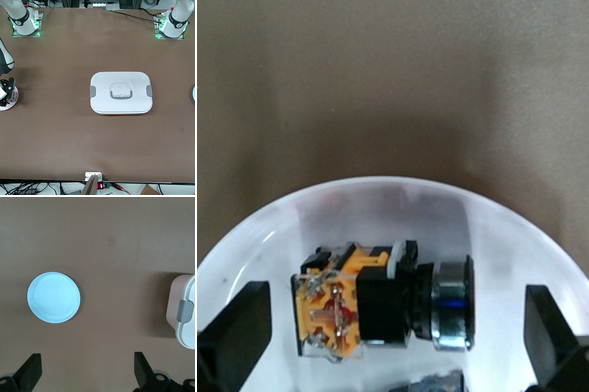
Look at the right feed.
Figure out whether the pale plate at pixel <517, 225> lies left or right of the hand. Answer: Right.
